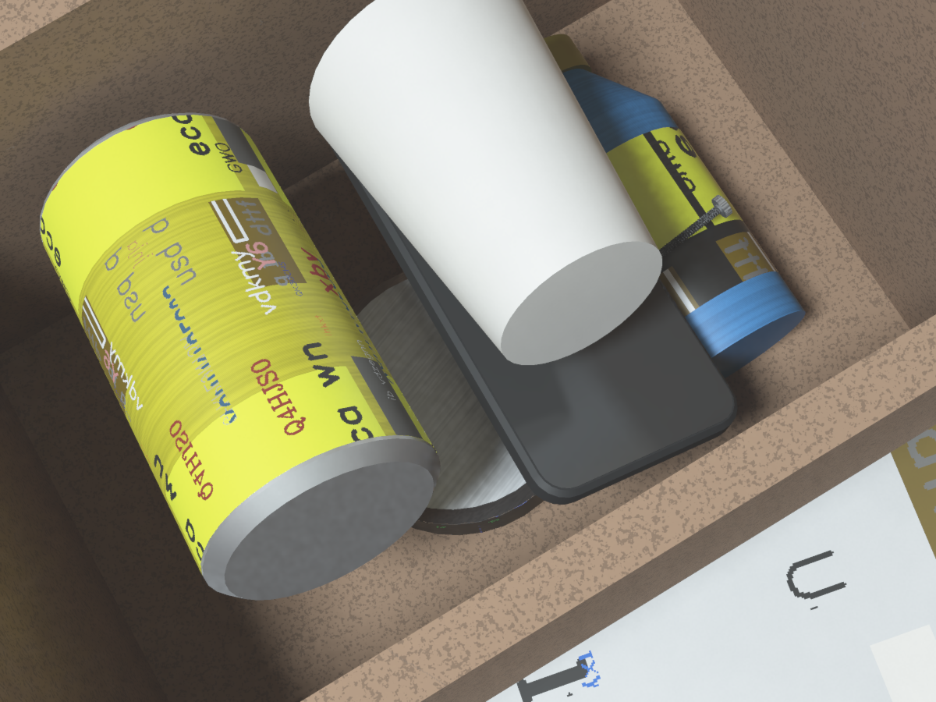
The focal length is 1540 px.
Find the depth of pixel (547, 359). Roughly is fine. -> 411 mm
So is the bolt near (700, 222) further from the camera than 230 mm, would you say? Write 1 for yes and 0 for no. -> 1
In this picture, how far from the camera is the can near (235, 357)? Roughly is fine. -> 376 mm
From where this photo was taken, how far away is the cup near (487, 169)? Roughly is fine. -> 385 mm
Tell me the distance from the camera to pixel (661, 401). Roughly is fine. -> 439 mm
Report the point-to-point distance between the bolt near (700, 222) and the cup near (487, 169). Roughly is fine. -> 108 mm
